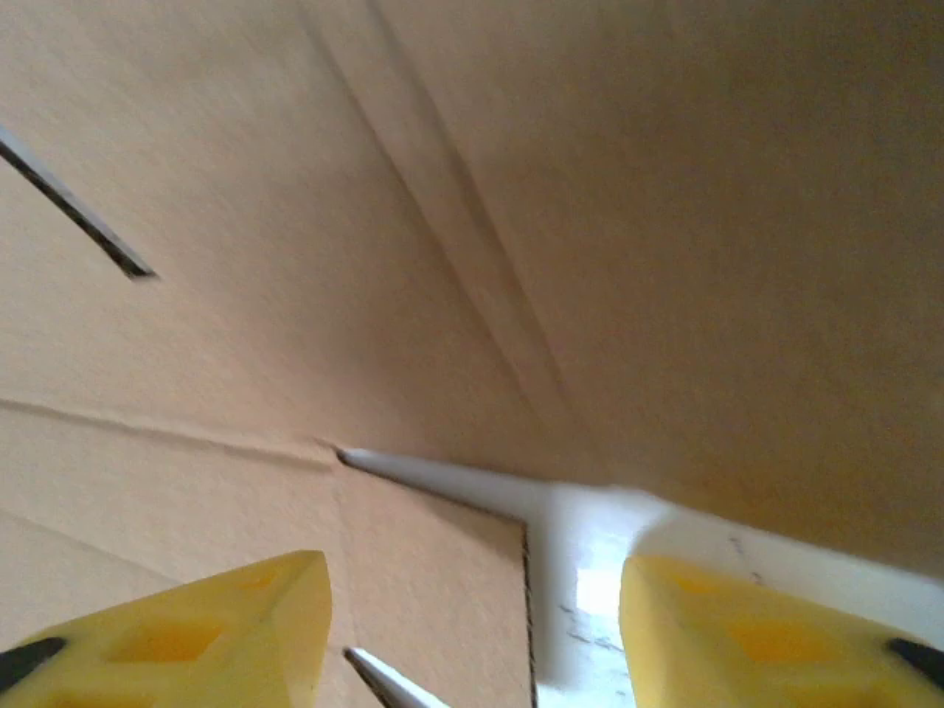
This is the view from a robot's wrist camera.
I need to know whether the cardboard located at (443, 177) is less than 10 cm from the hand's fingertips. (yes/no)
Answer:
Yes.
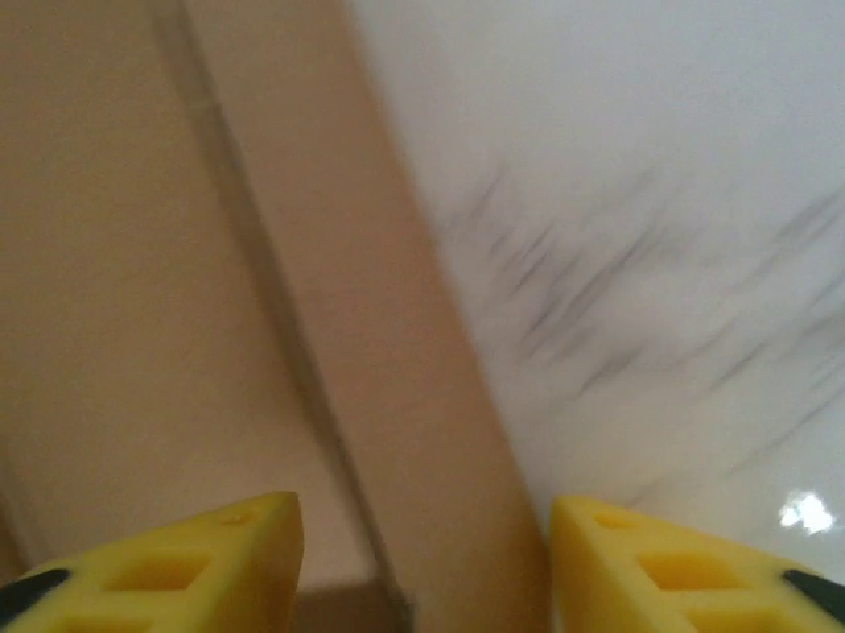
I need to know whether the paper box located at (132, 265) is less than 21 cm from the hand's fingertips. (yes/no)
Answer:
Yes.
